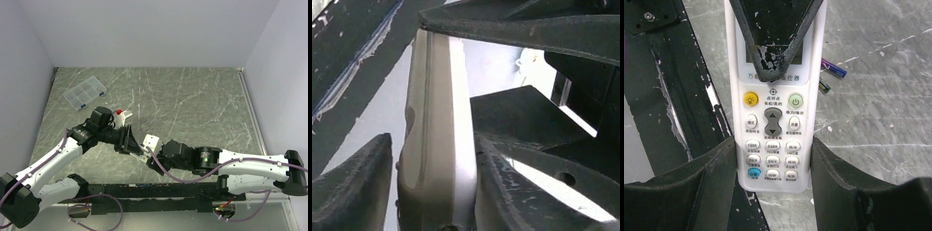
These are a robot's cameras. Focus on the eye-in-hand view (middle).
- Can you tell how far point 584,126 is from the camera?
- Point 584,126 is at a depth of 22.3 cm.
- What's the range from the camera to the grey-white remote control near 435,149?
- The scene depth at the grey-white remote control near 435,149 is 11.2 cm.
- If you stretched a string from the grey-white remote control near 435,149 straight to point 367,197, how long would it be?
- Taking depth into account, the grey-white remote control near 435,149 and point 367,197 are 2.2 cm apart.
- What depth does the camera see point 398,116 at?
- As far as I can tell, point 398,116 is 47.5 cm from the camera.
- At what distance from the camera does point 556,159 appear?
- The depth of point 556,159 is 19.0 cm.
